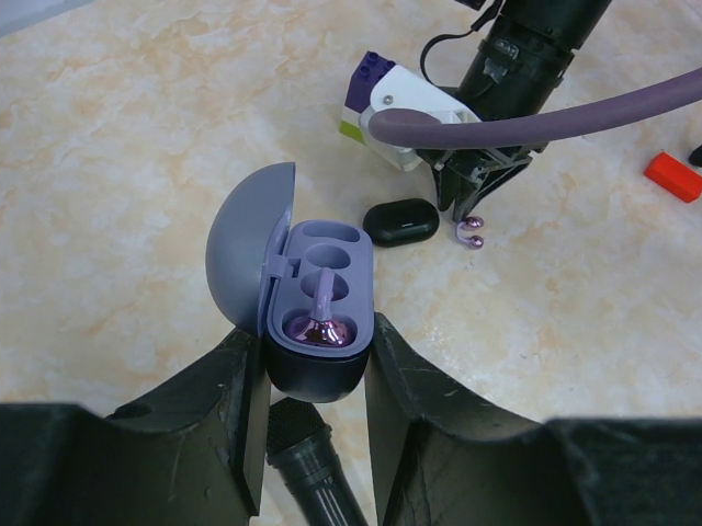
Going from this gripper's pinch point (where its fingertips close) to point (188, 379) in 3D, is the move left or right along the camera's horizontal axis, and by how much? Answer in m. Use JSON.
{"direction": "left", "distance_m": 0.020}

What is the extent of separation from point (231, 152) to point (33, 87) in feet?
0.66

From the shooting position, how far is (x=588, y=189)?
18.65 inches

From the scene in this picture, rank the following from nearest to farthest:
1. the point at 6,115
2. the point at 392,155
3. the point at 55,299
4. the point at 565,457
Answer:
the point at 565,457 → the point at 392,155 → the point at 55,299 → the point at 6,115

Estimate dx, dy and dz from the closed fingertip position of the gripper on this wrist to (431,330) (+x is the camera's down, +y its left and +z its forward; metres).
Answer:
(0.037, -0.077, 0.252)

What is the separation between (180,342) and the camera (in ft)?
1.20

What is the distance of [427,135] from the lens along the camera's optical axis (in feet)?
0.84

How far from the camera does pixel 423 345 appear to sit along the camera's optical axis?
1.298 ft

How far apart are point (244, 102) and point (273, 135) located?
0.153 feet

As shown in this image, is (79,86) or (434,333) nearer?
(434,333)

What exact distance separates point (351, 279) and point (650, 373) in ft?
1.29

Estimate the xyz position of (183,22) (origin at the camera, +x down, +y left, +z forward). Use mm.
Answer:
(-248, 172, 473)

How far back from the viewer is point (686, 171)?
0.48m

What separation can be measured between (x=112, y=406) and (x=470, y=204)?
1.062 feet

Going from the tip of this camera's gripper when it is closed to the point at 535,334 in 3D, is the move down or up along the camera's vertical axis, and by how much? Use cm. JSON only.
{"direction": "down", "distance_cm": 4.2}

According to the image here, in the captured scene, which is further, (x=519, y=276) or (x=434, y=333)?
(x=519, y=276)

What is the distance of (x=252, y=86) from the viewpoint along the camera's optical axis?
1.503 feet

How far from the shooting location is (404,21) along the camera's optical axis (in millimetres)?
515

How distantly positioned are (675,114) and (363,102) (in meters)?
0.35

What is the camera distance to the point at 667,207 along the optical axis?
18.89 inches

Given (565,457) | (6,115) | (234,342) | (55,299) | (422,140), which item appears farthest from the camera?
(6,115)

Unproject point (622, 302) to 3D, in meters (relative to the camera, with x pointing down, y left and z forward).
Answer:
(0.036, -0.240, 0.437)

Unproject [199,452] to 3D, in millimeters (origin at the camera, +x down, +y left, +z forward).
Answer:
(25, 20, 62)

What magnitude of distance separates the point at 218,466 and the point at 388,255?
13.82 inches

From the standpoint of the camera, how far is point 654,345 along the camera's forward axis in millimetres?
427

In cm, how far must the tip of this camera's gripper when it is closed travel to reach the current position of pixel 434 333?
26.7

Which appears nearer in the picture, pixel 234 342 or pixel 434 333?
pixel 234 342
